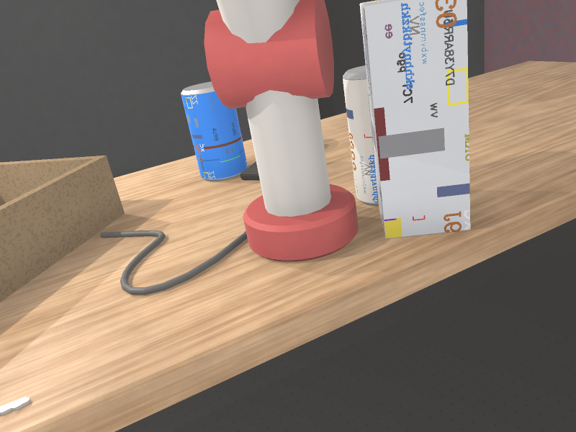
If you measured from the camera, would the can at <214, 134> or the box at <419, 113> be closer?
The box
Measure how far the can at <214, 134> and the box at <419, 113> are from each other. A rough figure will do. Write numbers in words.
Twelve inches
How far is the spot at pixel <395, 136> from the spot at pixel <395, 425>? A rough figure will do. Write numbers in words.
Thirty-four inches
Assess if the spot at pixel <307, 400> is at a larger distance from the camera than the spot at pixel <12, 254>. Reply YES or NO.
YES
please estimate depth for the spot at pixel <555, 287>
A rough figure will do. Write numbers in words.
Fifty-six inches
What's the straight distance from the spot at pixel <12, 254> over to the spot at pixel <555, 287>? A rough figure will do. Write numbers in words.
Fifty-five inches
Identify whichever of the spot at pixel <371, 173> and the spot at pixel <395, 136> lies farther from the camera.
The spot at pixel <371, 173>
